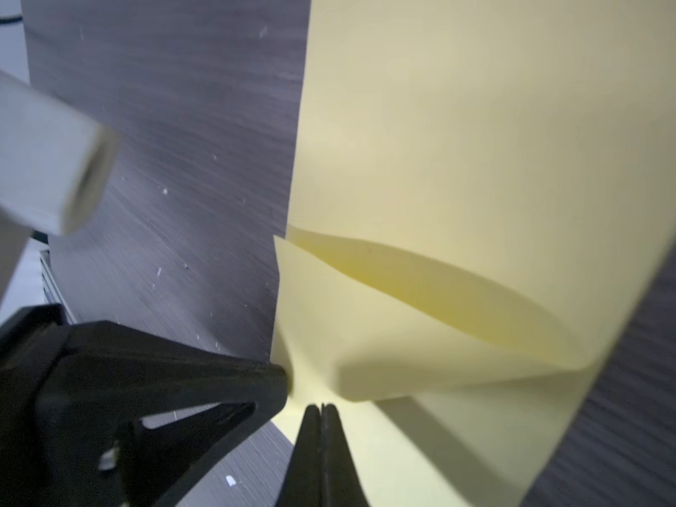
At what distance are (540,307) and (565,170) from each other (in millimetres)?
30

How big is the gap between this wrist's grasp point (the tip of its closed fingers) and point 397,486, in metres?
0.041

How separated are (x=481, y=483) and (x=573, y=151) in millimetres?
88

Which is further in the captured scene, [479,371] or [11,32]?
[11,32]

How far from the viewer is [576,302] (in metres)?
0.068

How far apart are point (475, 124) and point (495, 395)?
68mm

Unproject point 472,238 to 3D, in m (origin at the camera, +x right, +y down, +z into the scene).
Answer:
(0.036, -0.004, 0.078)

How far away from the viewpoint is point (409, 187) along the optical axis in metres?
0.085

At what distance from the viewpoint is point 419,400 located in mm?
94

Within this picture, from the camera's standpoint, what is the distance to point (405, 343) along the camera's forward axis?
0.093 metres

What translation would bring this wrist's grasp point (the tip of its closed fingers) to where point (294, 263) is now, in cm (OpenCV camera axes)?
(-1.3, -4.7, 2.5)

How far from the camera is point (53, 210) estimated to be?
0.216 ft

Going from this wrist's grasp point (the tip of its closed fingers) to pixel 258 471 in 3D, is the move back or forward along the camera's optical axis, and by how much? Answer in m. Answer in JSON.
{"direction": "forward", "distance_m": 0.063}

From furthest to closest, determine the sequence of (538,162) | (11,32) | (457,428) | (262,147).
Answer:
(11,32) → (262,147) → (457,428) → (538,162)

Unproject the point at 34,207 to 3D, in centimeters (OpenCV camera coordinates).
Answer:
(-7.3, -1.1, 6.5)

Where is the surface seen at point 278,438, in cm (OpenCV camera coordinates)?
(-3.1, 8.8, 14.3)

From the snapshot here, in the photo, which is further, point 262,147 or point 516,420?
point 262,147

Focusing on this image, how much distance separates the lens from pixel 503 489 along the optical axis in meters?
0.083

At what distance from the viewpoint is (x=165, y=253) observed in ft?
0.624

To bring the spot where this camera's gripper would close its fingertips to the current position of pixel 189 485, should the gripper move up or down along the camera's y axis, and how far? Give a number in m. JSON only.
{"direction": "down", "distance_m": 0.034}

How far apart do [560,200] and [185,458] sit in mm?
141

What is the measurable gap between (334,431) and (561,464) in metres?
0.058

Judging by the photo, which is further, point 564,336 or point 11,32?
point 11,32

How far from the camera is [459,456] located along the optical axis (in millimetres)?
89

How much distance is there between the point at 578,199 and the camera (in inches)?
2.53

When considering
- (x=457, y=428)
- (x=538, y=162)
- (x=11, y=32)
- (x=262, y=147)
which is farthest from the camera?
(x=11, y=32)
